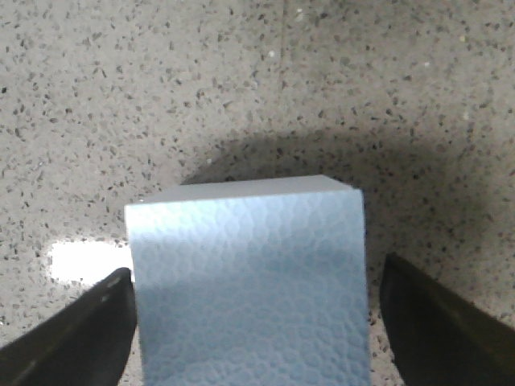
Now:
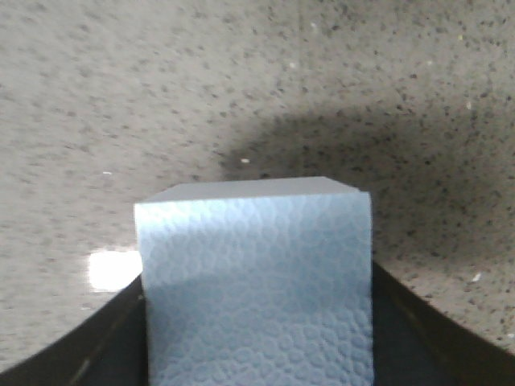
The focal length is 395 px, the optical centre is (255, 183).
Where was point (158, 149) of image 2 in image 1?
[109, 138]
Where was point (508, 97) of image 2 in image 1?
[510, 110]
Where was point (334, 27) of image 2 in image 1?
[323, 15]
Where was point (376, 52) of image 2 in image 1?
[368, 47]
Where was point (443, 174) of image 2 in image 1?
[432, 191]
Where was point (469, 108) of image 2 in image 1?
[466, 118]
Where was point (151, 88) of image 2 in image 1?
[106, 66]
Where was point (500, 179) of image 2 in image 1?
[494, 201]
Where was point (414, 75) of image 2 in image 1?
[408, 78]
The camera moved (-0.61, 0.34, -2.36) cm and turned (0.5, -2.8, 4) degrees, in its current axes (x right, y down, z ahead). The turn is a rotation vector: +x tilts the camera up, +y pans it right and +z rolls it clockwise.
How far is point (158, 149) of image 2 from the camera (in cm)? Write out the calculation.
Match in image 1: (109, 138)
Lens distortion: small
With the camera's turn undone = (109, 138) rotated by (-0.5, 2.8, -4) degrees = (128, 152)
Disparity in x = 128 - 158 = -30 px
Pixels from centre = 128 - 255 = -127 px
Depth = (focal length × move right - pixels from centre × move ahead) / disparity = (395 × (-0.61) - (-127) × (-2.36)) / (-30) = (-240.95 - 299.72) / (-30) = -540.67 / (-30) = 18.0 cm
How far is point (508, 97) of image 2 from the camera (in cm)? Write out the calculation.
Match in image 1: (510, 110)
Lens distortion: small
With the camera's turn undone = (510, 110) rotated by (-0.5, 2.8, -4) degrees = (532, 92)
Disparity in x = 532 - 508 = 24 px
Pixels from centre = 532 - 255 = 277 px
Depth = (focal length × move right - pixels from centre × move ahead) / disparity = (395 × (-0.61) - 277 × (-2.36)) / 24 = (-240.95 - (-653.72)) / 24 = 412.77 / 24 = 17.2 cm
